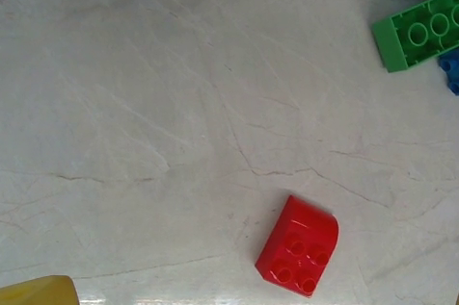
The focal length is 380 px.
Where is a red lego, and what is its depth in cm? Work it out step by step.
Pixel: (301, 244)
Opposite edges: (280, 285), (319, 208)
Apparent size = √((319 - 280)² + (285 - 208)²) = 86 px
Real size ≈ 4.9 cm
Depth = focal length · real size / apparent size = 380 · 4.9 / 86 = 21.7 cm
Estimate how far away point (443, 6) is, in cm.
22.3
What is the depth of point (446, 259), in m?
0.260
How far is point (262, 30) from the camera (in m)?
0.212
